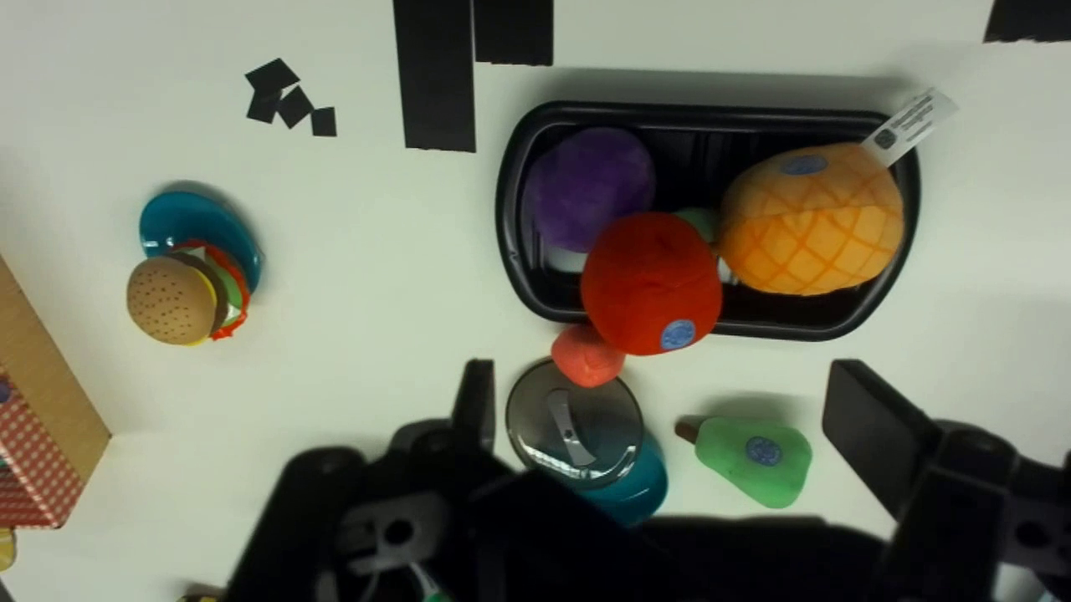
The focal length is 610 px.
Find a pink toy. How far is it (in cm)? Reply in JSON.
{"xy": [587, 355], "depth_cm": 41.9}
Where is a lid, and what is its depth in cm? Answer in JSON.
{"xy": [577, 431], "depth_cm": 47.1}
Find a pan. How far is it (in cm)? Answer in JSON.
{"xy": [642, 484], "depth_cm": 51.5}
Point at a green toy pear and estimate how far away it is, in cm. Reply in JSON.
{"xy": [753, 461], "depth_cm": 44.1}
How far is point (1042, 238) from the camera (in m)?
0.39
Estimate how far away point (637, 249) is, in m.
0.32
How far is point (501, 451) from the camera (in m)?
0.55
